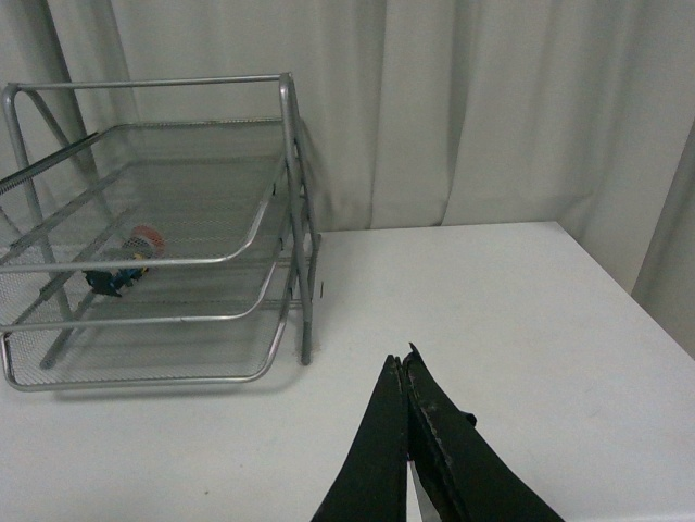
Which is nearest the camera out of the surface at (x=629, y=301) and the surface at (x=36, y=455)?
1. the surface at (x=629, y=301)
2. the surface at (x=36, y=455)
2
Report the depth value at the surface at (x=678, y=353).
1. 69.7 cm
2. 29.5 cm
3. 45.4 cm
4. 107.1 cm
3
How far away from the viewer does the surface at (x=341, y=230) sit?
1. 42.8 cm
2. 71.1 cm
2
